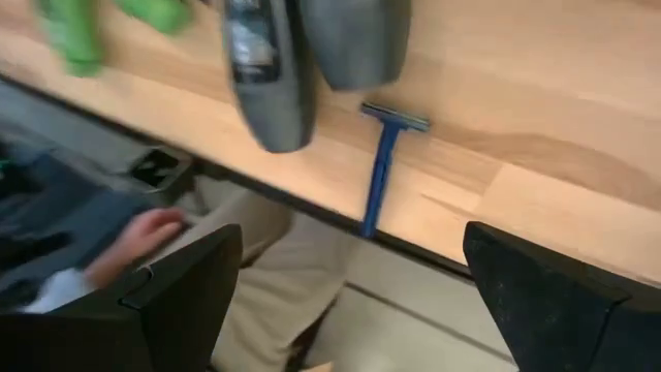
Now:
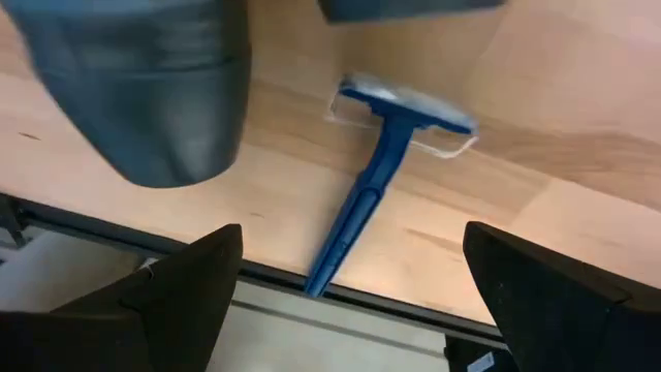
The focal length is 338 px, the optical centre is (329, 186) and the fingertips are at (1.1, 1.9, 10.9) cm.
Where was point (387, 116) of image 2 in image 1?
[386, 122]
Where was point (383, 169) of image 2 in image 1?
[384, 149]
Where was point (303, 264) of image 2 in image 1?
[359, 213]
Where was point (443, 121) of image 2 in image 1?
[412, 126]
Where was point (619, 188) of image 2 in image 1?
[548, 170]
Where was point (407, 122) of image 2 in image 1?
[395, 125]
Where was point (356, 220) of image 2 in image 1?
[378, 183]
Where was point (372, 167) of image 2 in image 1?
[379, 148]
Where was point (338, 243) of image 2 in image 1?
[372, 199]
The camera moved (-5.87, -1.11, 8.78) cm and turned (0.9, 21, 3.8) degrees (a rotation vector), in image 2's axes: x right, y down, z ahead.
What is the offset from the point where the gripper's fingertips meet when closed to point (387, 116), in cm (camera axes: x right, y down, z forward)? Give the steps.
Match in image 1: (386, 122)
Lens distortion: small
With the camera's turn undone = (386, 122) rotated by (-0.9, -21, -3.8) degrees = (257, 128)
Shift in x = 257 − 387 = -130 px
Pixels from centre = 257 − 329 = -72 px
Depth = (focal length × move right − pixels from centre × move ahead) / shift = (338 × (-5.87) − (-72) × 8.78) / (-130) = (-1984.06 − (-632.16)) / (-130) = -1351.9 / (-130) = 10.4 cm
Right of the camera = (x − centre x) × depth / focal length = (387 − 329) × 10.4 / 338 = 1.8 cm
Down from the camera = (y − centre y) × depth / focal length = (116 − 186) × 10.4 / 338 = -2.2 cm
From the fingertips = (right, down, depth) − fingertips = (1.8, -2.2, 10.4) − (1.1, 1.9, 10.9) = (0.7, -4.1, -0.5) cm
If I closed now, would that point be between the fingertips? no
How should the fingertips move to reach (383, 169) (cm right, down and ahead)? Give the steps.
Match in image 1: (384, 149)
Lens distortion: small
With the camera's turn undone = (384, 149) rotated by (-0.9, -21, -3.8) degrees = (256, 155)
Shift in x = 256 − 383 = -127 px
Pixels from centre = 256 − 329 = -73 px
Depth = (focal length × move right − pixels from centre × move ahead) / shift = (338 × (-5.87) − (-73) × 8.78) / (-127) = (-1984.06 − (-640.94)) / (-127) = -1343.12 / (-127) = 10.6 cm
Right of the camera = (x − centre x) × depth / focal length = (383 − 329) × 10.6 / 338 = 1.7 cm
Down from the camera = (y − centre y) × depth / focal length = (169 − 186) × 10.6 / 338 = -0.5 cm
From the fingertips = (right, down, depth) − fingertips = (1.7, -0.5, 10.6) − (1.1, 1.9, 10.9) = (0.6, -2.4, -0.3) cm
If I closed now, would that point be between the fingertips? no
